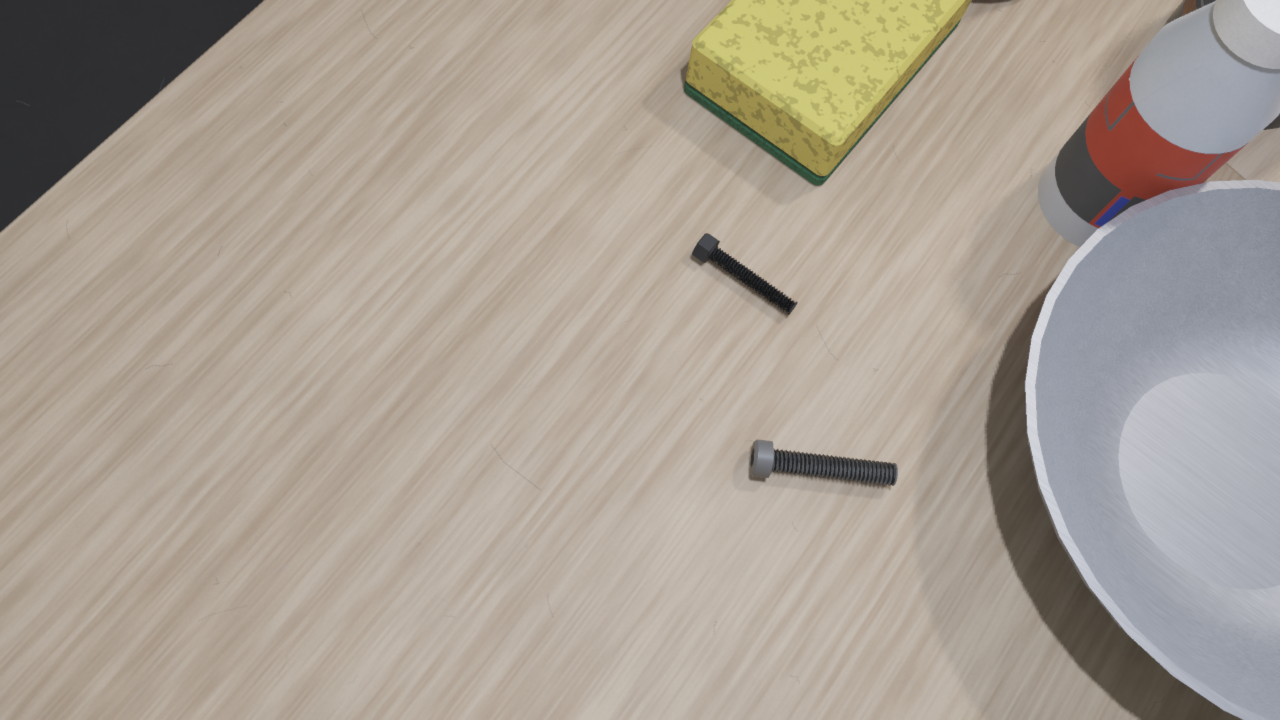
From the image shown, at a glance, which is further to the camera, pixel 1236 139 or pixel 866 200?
pixel 866 200

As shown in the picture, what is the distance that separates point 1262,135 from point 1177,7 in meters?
0.063

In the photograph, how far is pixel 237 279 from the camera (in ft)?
1.196

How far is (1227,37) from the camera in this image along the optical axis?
0.301m

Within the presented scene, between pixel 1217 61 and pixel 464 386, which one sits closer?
pixel 1217 61

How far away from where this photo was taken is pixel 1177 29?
0.321 meters

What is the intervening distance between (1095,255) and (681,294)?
13.8 centimetres

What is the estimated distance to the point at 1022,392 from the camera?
372mm

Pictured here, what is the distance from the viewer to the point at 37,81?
112.5cm

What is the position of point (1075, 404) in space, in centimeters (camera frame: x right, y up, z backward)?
(14.8, -1.5, -35.8)

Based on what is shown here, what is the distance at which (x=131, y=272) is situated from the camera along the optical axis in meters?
0.363

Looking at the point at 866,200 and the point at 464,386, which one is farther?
the point at 866,200

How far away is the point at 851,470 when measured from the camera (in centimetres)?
34.7

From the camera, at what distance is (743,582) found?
34.1cm

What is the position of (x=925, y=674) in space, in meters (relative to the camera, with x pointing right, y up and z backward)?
(0.091, -0.100, -0.335)

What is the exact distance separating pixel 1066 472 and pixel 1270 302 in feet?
0.344

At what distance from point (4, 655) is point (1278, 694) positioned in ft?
1.254
